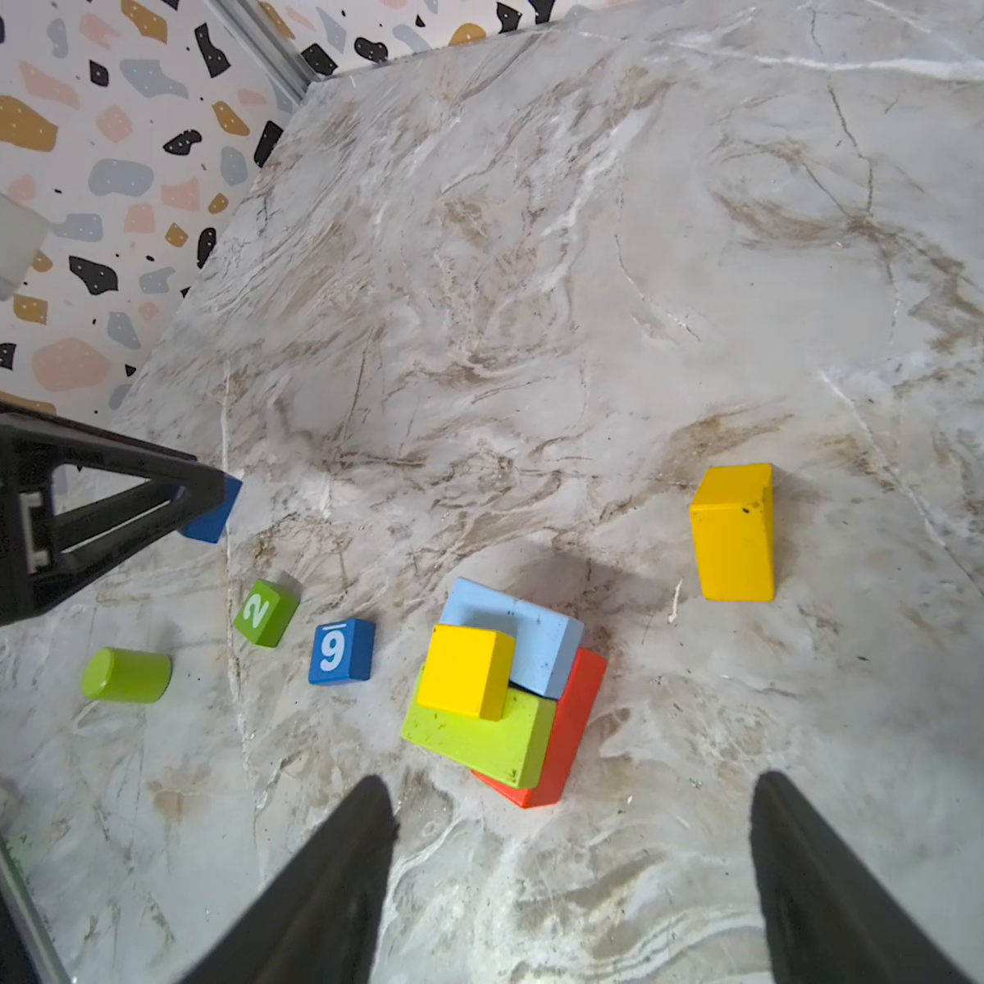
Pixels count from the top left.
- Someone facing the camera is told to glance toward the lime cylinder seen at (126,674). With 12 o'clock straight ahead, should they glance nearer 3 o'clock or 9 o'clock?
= 3 o'clock
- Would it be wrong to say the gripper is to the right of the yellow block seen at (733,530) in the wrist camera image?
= yes
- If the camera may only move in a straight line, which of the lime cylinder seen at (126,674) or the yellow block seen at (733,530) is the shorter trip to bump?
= the yellow block
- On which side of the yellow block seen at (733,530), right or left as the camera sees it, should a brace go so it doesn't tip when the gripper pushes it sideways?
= right
